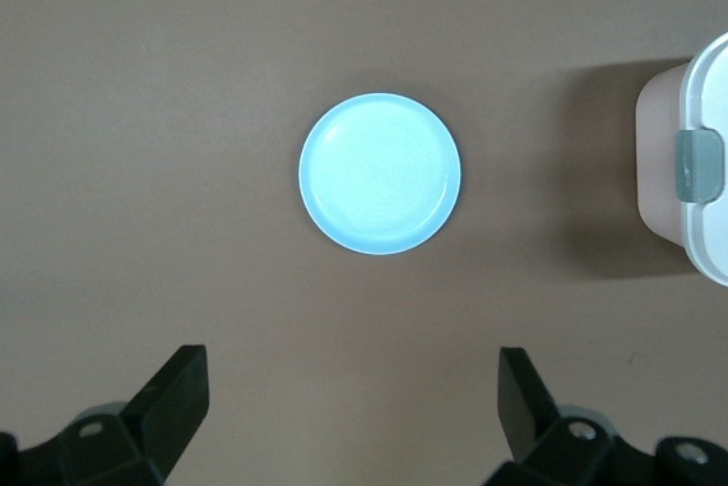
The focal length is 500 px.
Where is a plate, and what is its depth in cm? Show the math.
Pixel: (378, 172)
Edges: (298, 174), (459, 174)
Size in pixels = 459 − 298 = 161 px
Physical size ≈ 18.7 cm
Depth = focal length × physical size / size in pixels = 500 × 18.7 / 161 = 58.1 cm
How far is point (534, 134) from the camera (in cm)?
58.5
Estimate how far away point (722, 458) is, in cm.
9.4
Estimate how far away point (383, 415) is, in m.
0.620
